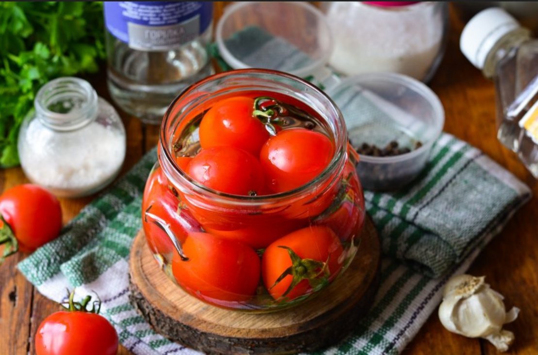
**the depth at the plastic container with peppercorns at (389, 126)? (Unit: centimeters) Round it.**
65 cm.

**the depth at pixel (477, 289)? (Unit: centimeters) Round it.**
55 cm.

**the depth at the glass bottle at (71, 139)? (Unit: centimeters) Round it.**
60 cm.

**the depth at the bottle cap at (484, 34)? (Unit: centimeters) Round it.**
64 cm.

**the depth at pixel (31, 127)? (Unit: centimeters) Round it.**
60 cm.

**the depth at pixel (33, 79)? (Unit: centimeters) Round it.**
62 cm.

